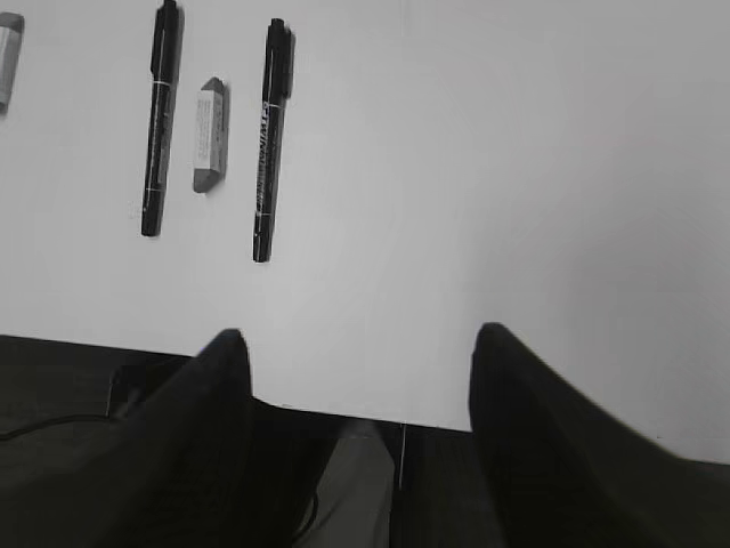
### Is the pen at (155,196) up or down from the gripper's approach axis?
You'd move down.

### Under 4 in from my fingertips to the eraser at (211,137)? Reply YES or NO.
NO.

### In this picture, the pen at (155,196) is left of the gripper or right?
Left, no doubt.

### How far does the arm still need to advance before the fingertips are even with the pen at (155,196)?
Something like 217 mm.

